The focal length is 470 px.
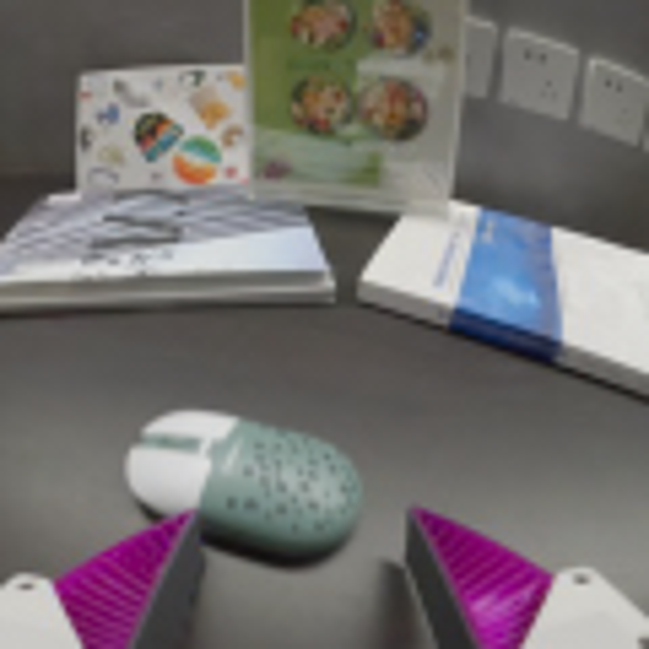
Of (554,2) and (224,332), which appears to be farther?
(554,2)

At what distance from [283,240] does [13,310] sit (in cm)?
23.2

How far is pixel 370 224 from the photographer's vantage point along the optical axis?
489 millimetres

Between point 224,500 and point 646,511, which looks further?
point 646,511

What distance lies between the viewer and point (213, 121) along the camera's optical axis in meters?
0.487

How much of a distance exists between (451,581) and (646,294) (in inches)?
16.01

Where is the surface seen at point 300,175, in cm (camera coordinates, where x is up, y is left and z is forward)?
(15.3, 2.3, 46.9)

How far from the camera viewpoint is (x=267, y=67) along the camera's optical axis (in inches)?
16.19

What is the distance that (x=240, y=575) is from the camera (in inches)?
6.95

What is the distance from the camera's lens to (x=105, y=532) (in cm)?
18.1

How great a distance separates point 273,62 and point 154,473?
386 mm

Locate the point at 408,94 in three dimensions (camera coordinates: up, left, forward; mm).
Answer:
(218, -82, 408)

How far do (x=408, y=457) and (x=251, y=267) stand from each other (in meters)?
0.194

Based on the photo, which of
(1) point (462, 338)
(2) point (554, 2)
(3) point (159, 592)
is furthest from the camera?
(2) point (554, 2)

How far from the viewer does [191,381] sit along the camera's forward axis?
27.2 centimetres

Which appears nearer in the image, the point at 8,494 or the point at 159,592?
the point at 159,592

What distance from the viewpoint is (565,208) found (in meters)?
0.516

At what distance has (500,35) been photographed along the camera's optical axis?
1.368ft

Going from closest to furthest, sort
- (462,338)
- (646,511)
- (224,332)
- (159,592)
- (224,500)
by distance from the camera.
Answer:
1. (159,592)
2. (224,500)
3. (646,511)
4. (224,332)
5. (462,338)

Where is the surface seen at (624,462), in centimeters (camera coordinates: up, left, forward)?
(-8.6, -19.3, 24.7)

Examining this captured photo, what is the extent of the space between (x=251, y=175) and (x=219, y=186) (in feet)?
0.177

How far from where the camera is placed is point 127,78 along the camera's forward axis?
45.5 cm

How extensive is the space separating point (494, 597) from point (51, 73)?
68.9 cm
